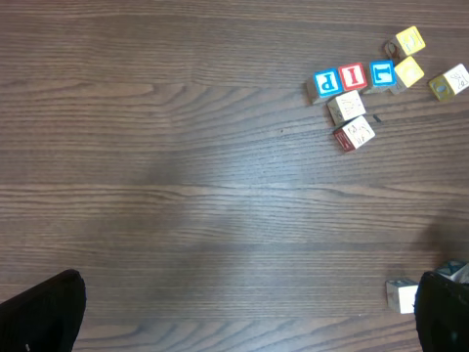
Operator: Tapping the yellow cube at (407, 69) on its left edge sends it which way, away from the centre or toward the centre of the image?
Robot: away from the centre
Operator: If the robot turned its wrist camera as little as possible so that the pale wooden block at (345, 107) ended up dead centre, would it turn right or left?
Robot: right
